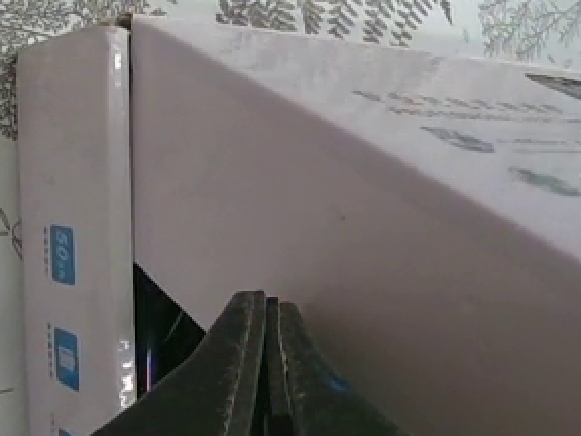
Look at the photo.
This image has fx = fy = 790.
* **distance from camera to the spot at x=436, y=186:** 12 cm
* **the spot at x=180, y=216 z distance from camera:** 18 cm
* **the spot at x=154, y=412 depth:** 9 cm
